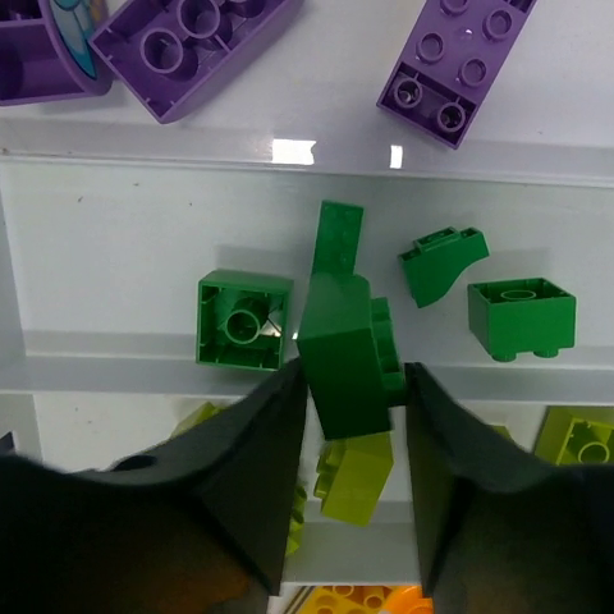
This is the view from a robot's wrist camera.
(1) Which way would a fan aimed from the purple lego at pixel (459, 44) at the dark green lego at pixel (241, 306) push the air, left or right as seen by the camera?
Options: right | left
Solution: left
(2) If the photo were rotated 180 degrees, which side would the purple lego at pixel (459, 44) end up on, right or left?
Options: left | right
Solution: left
